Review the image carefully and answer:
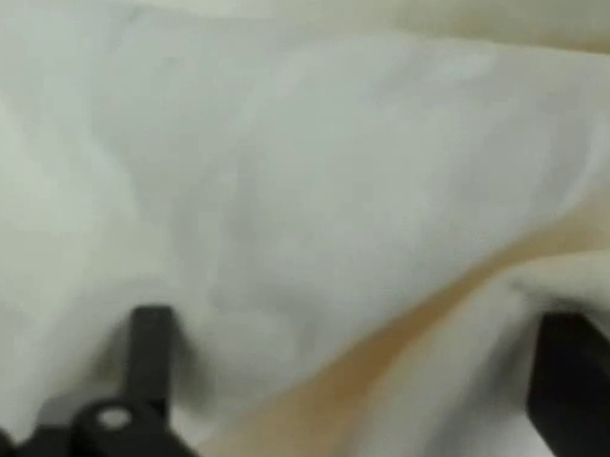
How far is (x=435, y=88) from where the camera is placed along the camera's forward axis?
0.177m

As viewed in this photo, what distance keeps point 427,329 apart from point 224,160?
2.08 inches

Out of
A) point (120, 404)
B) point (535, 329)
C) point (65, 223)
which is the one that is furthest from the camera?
point (65, 223)

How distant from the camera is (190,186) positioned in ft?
0.607

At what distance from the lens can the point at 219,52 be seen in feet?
0.606

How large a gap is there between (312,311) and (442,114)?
0.045m

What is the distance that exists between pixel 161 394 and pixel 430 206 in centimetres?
6.9

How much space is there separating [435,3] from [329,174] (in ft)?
0.195

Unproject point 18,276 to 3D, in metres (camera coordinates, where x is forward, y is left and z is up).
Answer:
(0.192, 0.064, -0.011)

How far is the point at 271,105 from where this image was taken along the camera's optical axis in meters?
0.180

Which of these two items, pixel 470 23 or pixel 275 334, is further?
pixel 470 23

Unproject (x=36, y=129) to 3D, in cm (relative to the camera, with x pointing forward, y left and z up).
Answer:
(19.1, 5.9, 2.2)

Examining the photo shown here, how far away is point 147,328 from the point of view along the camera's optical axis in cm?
14.8

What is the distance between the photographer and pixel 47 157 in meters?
0.191

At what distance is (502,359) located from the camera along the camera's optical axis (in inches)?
6.75

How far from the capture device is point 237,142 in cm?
18.2

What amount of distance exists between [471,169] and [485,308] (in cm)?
2.6

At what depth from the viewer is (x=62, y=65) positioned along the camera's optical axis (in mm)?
190

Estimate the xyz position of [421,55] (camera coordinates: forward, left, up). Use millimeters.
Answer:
(181, -23, 34)

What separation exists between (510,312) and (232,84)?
7.0cm

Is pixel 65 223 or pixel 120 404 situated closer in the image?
pixel 120 404

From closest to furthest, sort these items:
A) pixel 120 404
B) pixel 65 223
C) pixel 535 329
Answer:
pixel 120 404, pixel 535 329, pixel 65 223

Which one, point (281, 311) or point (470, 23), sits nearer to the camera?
point (281, 311)
